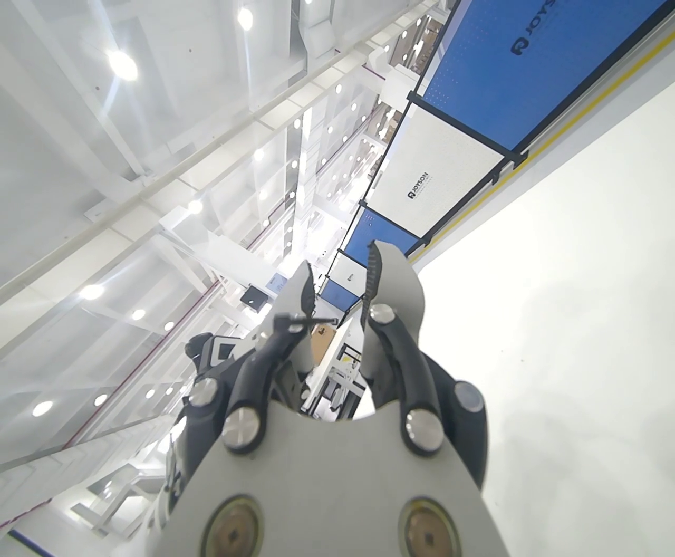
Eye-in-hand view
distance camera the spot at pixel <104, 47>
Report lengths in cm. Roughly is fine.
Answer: About 364 cm from the camera.
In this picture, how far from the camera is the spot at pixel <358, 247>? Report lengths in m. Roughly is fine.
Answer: I'd say 3.73 m.
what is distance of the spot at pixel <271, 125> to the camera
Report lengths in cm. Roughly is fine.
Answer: The camera is 623 cm from the spot at pixel <271, 125>.
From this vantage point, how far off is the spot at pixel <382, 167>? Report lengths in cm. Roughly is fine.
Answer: Roughly 262 cm from the viewpoint.
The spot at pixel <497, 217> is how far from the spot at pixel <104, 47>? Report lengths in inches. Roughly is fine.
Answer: That's roughly 243 in.
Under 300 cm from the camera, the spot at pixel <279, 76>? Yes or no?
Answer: no
